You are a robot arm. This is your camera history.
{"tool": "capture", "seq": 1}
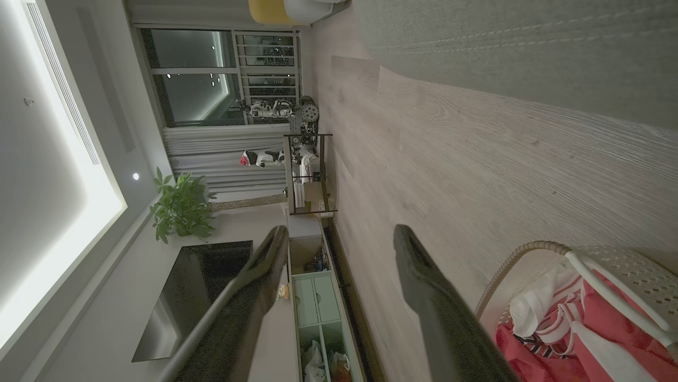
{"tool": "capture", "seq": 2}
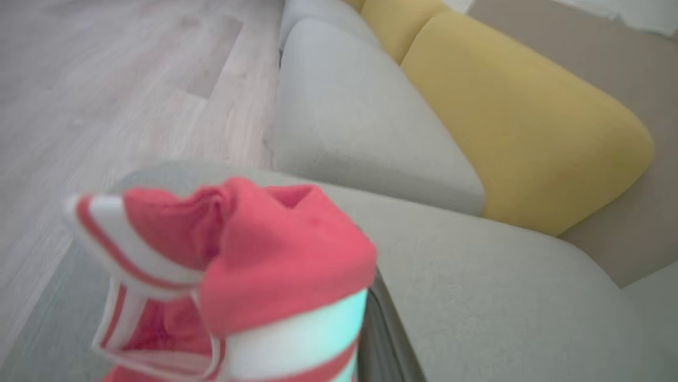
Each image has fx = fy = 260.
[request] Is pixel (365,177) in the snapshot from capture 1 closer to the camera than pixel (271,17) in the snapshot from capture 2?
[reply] Yes
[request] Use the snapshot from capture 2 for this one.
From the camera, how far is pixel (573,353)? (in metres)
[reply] Around 0.41 m
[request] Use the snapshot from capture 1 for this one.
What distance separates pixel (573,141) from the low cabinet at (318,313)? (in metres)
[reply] Around 1.72 m
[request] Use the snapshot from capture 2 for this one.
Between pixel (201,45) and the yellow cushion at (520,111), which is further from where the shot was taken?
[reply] Pixel (201,45)
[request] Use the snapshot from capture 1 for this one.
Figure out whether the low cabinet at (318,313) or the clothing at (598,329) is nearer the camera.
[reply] The clothing
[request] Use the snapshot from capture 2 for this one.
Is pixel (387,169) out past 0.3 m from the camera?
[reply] Yes
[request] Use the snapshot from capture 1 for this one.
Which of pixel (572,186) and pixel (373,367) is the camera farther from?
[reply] Pixel (373,367)
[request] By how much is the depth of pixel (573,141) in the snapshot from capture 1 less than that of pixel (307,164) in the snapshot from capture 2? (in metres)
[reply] 0.17 m
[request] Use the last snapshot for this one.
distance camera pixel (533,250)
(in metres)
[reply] Around 0.60 m
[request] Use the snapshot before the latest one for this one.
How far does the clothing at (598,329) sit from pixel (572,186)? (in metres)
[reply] Around 0.24 m
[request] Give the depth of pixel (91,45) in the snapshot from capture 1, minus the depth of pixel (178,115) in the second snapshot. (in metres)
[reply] 2.00 m
